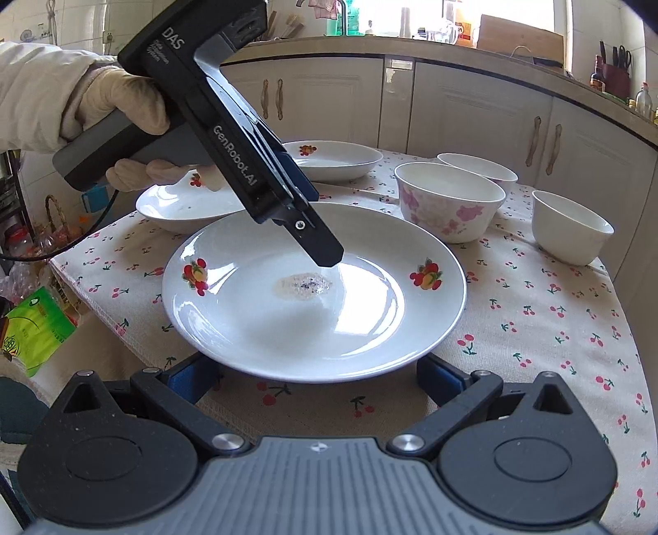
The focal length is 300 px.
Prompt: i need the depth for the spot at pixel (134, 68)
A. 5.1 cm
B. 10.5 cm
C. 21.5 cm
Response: B.

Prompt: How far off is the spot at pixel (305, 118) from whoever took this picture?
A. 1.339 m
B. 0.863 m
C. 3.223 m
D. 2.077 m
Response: B.

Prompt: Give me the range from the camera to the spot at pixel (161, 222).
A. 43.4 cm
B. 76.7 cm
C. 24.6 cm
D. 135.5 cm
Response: C.

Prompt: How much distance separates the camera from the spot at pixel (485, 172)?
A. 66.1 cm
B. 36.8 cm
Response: B.

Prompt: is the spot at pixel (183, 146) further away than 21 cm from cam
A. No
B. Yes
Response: A.

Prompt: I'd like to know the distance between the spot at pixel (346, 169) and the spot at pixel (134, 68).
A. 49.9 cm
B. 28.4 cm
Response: B.

